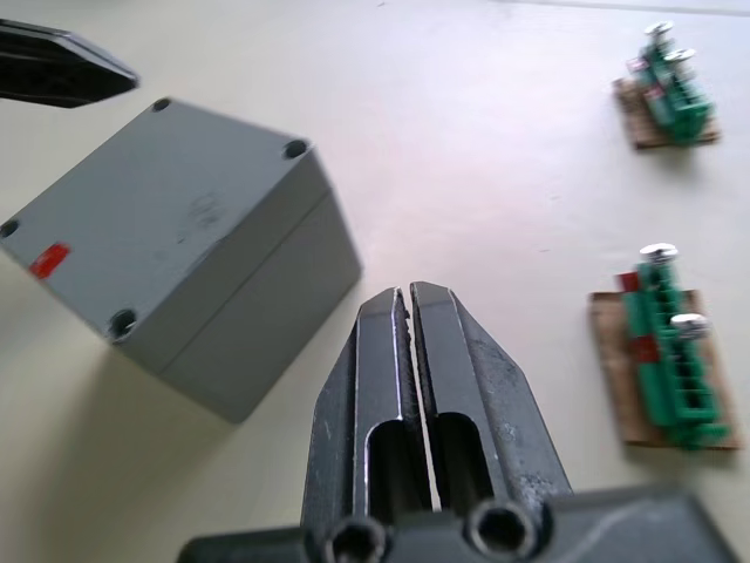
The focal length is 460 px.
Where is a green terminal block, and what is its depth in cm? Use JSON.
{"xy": [681, 404], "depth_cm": 10.4}
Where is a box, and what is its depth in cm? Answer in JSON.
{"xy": [196, 241], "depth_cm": 10.9}
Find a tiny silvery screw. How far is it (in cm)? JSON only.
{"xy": [691, 325], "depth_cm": 10.8}
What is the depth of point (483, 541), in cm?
4.9
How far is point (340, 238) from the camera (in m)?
0.146
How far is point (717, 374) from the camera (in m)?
0.117
